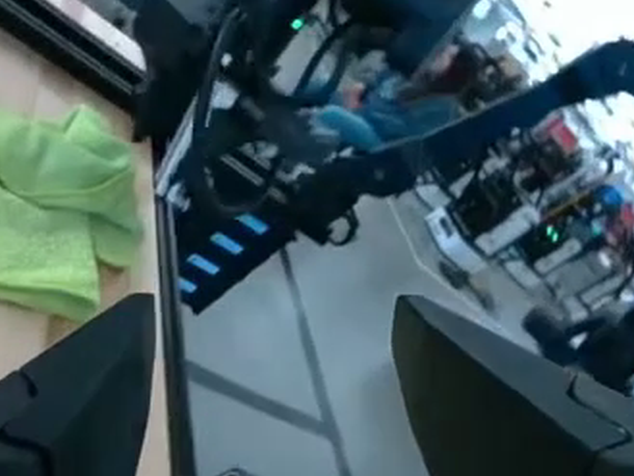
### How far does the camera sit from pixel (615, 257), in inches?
189.3 in or so.

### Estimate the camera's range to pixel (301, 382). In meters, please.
That's 2.384 m.

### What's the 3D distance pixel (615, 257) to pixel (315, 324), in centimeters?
The distance is about 294.0 cm.

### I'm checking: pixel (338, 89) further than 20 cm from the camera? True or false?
True

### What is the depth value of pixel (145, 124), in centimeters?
Close to 62.7 cm.

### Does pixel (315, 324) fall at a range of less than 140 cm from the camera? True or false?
False

